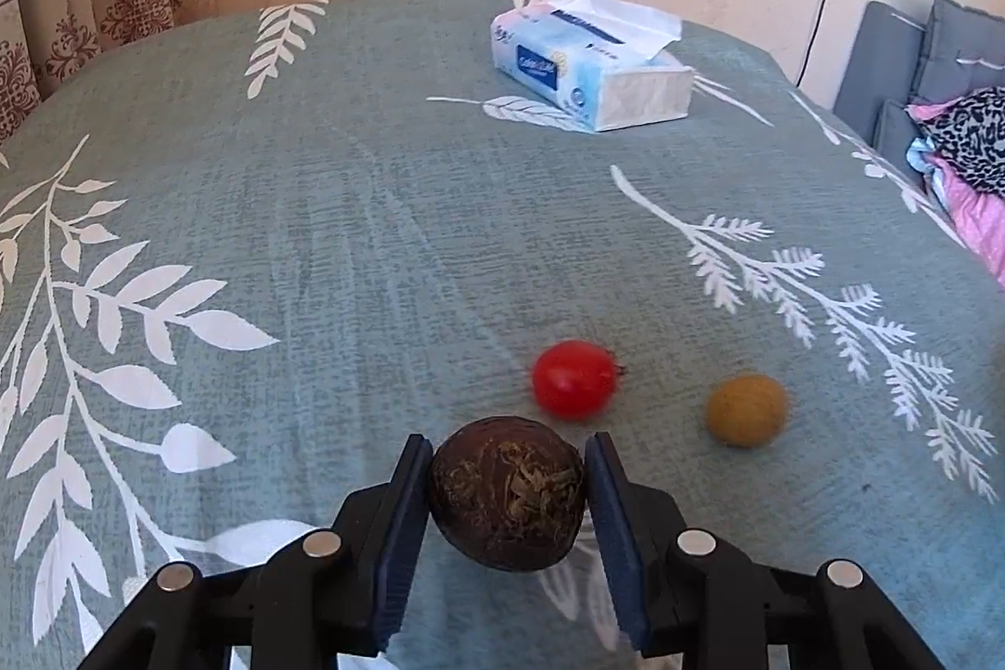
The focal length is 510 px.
> Suppose a fan blew on the tan round fruit at [746, 410] from the side that faces away from the centre of the picture. Which way would it get pushed, left or right?
left
> Suppose the dark brown round fruit at [507, 492] is dragged straight away from the tan round fruit at [746, 410]. Which way does it move in the camera's view, left or right?
left
> Under the rule 'ignore the dark brown round fruit at [507, 492] unless it is the nearer of it and the red tomato at [574, 377] to the lens', is the dark brown round fruit at [507, 492] ignored?
no
